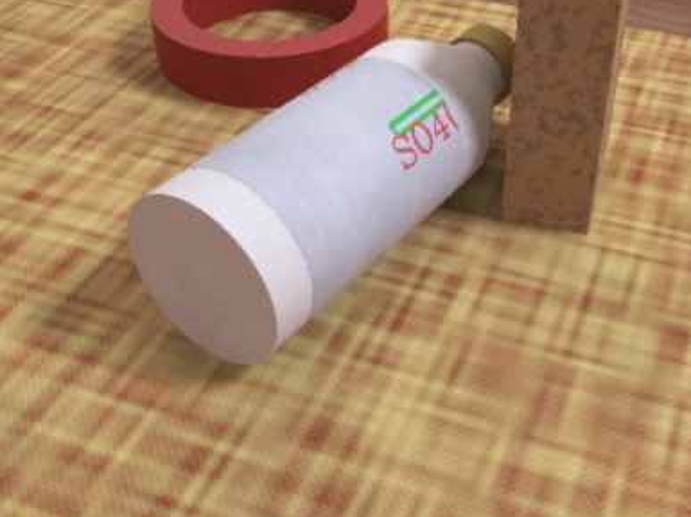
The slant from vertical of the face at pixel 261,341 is 0 deg.
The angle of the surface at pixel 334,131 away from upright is 71 deg.
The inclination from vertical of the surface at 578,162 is 0 deg.
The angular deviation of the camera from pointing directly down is 50 deg.
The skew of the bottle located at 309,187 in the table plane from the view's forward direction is 39 deg.
